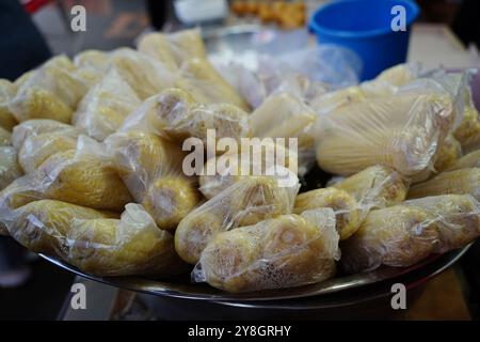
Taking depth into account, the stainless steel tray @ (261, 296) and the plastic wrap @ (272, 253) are five centimetres apart.
